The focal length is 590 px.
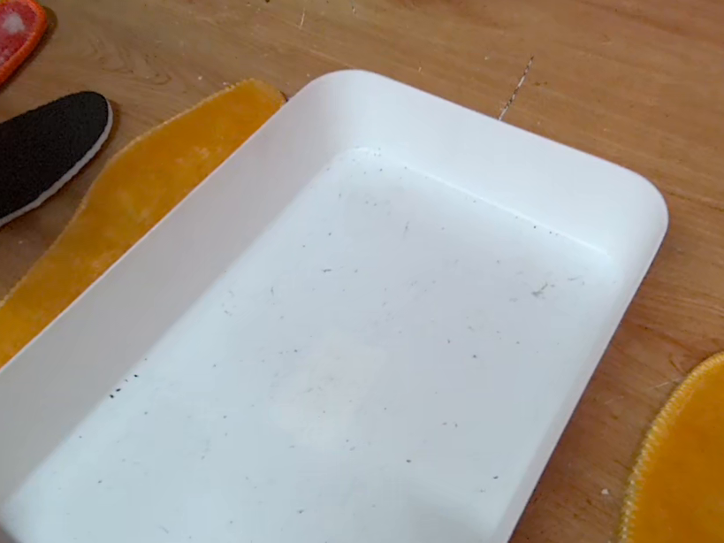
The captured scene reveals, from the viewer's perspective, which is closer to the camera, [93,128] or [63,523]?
[63,523]

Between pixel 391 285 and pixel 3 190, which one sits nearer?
pixel 391 285

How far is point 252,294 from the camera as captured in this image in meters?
0.29

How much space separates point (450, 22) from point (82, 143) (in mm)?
245

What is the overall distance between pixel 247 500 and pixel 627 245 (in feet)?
0.64

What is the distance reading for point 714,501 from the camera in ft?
0.67

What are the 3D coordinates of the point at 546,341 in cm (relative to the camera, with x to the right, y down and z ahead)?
(8.3, 2.9, 25.5)

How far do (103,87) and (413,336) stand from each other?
27.5 centimetres

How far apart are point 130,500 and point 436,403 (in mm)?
125

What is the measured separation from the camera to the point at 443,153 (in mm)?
318

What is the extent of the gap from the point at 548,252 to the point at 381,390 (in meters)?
0.11

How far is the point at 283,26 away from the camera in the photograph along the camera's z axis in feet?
1.44

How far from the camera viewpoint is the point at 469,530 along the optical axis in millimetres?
210

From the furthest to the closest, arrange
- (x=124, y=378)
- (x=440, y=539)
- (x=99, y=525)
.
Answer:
(x=124, y=378)
(x=99, y=525)
(x=440, y=539)

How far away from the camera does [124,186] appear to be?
347 mm

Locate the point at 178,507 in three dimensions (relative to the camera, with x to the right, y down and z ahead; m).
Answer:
(-0.070, 0.085, 0.229)

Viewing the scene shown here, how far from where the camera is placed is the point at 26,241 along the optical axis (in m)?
0.34

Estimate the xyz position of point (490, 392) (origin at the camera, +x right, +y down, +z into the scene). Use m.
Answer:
(0.055, 0.048, 0.243)

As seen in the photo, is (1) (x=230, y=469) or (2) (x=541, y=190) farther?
(2) (x=541, y=190)

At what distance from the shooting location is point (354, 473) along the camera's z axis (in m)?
0.23

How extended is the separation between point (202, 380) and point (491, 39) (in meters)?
0.28

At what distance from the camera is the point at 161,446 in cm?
24.6

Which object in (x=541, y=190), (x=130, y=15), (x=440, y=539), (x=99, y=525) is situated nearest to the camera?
(x=440, y=539)
